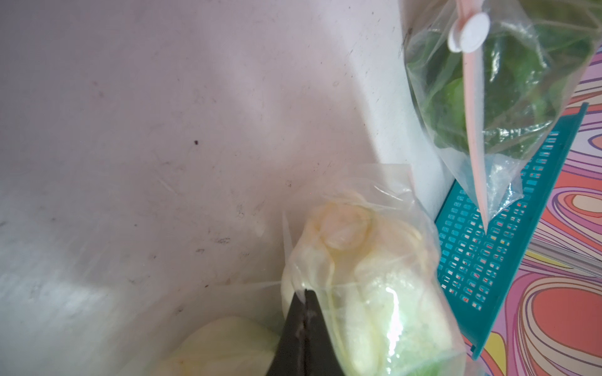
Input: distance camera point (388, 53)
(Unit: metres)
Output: About 0.151 metres
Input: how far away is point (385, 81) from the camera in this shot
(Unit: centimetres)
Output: About 15.8 centimetres
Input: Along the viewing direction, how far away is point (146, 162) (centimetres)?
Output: About 7.9 centimetres
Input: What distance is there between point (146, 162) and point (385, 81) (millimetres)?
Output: About 159 millimetres
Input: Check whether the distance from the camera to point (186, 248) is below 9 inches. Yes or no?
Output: Yes
